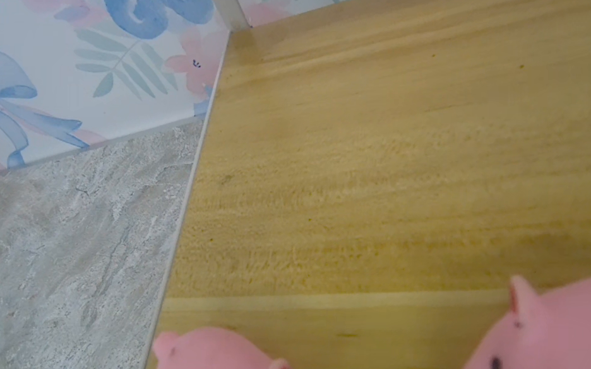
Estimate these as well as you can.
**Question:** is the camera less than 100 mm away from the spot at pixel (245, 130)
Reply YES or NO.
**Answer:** NO

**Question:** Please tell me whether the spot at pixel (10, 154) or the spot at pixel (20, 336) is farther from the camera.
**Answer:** The spot at pixel (10, 154)

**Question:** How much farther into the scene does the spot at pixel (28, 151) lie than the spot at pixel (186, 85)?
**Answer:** 75 mm

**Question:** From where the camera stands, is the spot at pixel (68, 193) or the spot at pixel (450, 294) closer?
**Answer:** The spot at pixel (450, 294)

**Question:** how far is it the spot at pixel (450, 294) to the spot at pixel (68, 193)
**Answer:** 465 mm

